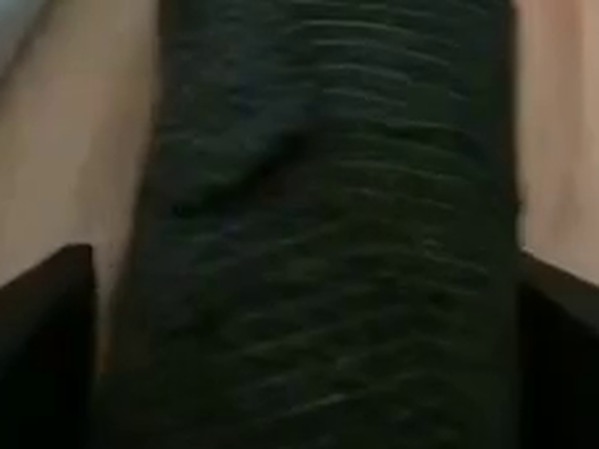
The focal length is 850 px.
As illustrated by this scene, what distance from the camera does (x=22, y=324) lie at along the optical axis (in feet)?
0.260

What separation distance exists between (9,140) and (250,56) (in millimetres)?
39

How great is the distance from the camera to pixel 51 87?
0.109 metres

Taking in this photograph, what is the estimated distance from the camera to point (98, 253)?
0.341ft

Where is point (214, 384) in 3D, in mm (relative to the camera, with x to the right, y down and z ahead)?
(-8, 14, 77)

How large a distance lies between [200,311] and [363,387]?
1.6cm

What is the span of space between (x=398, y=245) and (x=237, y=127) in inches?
0.75

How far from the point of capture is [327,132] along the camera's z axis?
8.3 cm

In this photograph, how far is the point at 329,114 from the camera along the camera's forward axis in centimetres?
8.3

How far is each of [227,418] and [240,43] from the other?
0.121 ft

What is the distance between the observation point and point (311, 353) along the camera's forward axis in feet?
0.253

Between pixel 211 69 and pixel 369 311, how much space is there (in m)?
0.029

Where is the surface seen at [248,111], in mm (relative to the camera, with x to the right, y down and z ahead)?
(-5, -11, 83)

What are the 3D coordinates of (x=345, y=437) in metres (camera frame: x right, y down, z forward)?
(0.003, 0.018, 0.076)

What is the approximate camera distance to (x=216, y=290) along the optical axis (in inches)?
3.12

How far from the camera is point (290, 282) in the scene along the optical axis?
0.259 ft

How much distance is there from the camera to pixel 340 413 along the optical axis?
7.6cm
